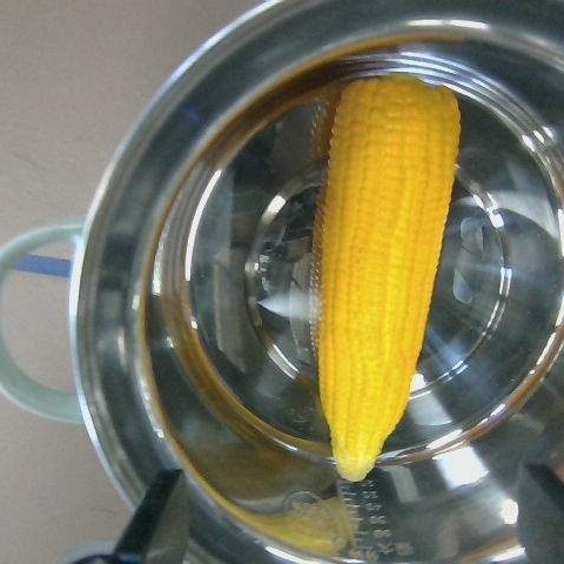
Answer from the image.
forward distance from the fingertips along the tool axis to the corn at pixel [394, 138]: 5.3 centimetres.
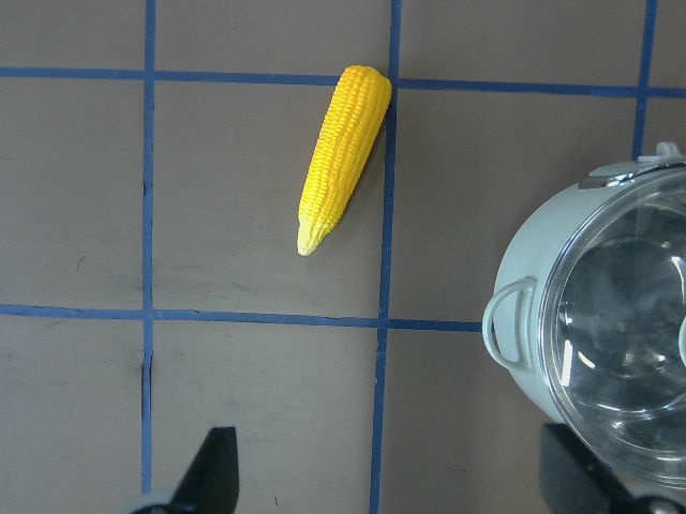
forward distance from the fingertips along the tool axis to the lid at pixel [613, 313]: 27.3 centimetres.
